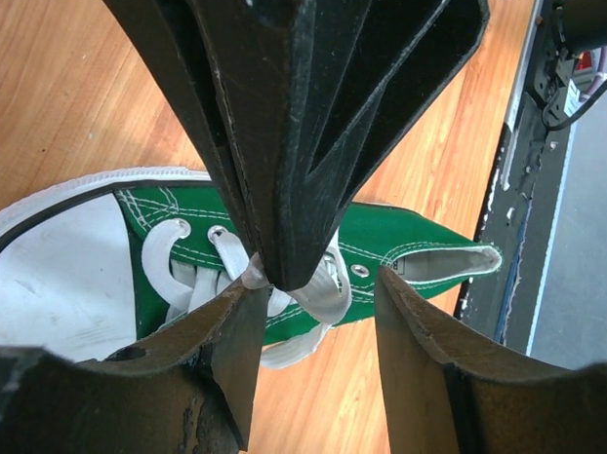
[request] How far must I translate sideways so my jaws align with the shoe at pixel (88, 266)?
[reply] Left 0.085 metres
